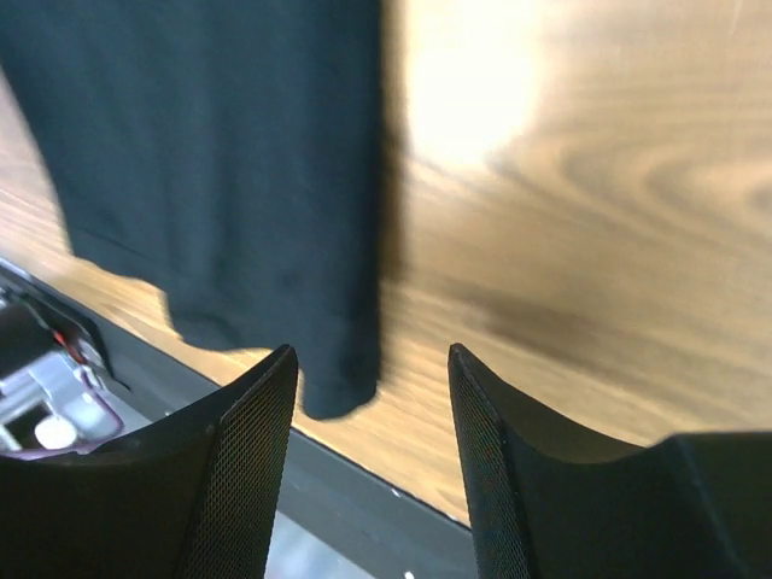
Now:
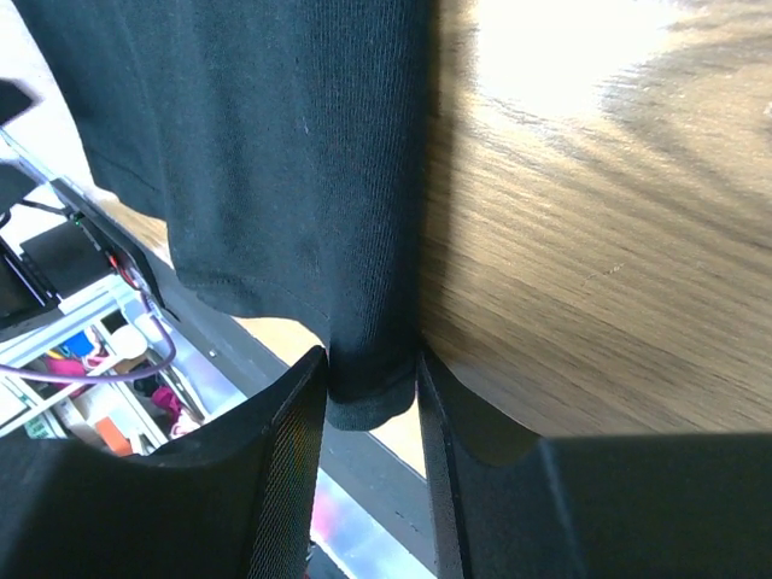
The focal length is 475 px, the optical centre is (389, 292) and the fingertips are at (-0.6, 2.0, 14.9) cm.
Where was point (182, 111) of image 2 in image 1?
[184, 182]
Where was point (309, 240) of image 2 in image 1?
[289, 273]
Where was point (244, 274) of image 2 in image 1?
[227, 311]
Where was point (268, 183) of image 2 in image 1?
[255, 233]
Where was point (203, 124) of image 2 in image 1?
[203, 190]
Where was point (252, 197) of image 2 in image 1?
[240, 245]
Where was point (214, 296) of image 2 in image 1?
[197, 335]
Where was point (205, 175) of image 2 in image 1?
[201, 229]
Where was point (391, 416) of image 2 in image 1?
[357, 405]
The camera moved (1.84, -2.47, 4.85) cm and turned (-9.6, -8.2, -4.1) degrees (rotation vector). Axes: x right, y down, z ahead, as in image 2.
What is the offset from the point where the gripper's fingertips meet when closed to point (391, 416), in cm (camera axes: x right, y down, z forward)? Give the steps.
Match in image 1: (357, 405)
Lens distortion: small
With the camera's turn undone = (357, 405) rotated by (9.6, 8.2, 4.1) degrees = (420, 323)
Shift in y = 323 - 416 = -93 px
Pixels from centre = 323 - 292 = 31 px
Depth = (focal length * move down - pixels from centre * move ahead) / shift = (475 * (-2.47) - 31 * 4.85) / (-93) = (-1173.25 - 150.35) / (-93) = -1323.6 / (-93) = 14.2 cm
Right of the camera = (x - centre x) * depth / focal length = (391 - 389) * 14.2 / 475 = 0.1 cm
Down from the camera = (y - centre y) * depth / focal length = (416 - 292) * 14.2 / 475 = 3.7 cm
From the fingertips = (right, down, depth) - fingertips = (0.1, 3.7, 14.2) - (-0.6, 2.0, 14.9) = (0.7, 1.7, -0.7) cm
Would closing now pinch that exact spot? yes
